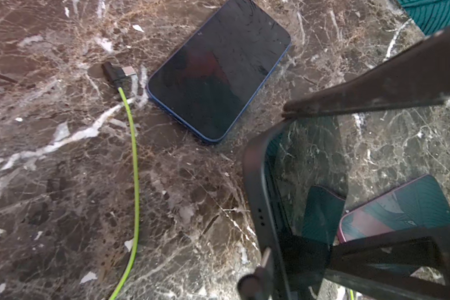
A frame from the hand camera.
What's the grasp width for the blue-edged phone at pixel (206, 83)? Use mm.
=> To fit around the blue-edged phone at pixel (206, 83), the fingers should spread 71mm.
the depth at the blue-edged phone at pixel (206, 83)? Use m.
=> The distance between the lens and the blue-edged phone at pixel (206, 83) is 0.240m.
